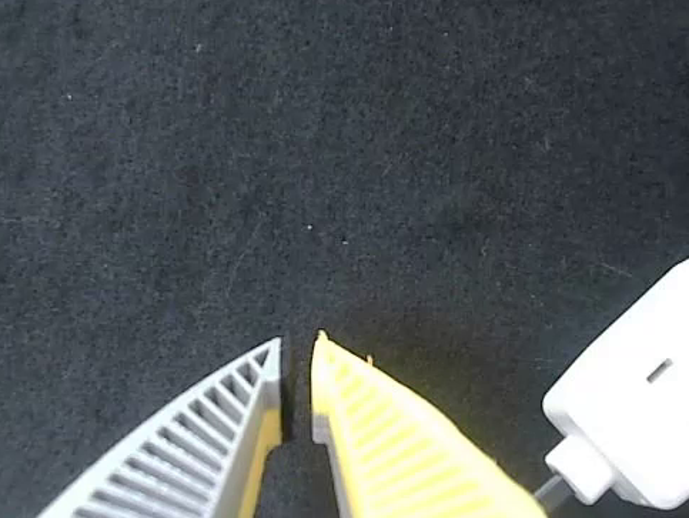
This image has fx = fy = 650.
### What is the distance between point 422,70 and point 397,254, measured point to point? I need it in cm. Don't use digits.
five centimetres

### Tell me how far into the scene point 686,87 sits, measured from the camera. I need it in cm. Don't use digits.
sixteen centimetres

### How far is point 418,50 to point 76,243? I need it in cm. Don't use digits.
ten centimetres

### How far off is point 478,271 from point 273,464? I need it in cm. Don't use digits.
six centimetres

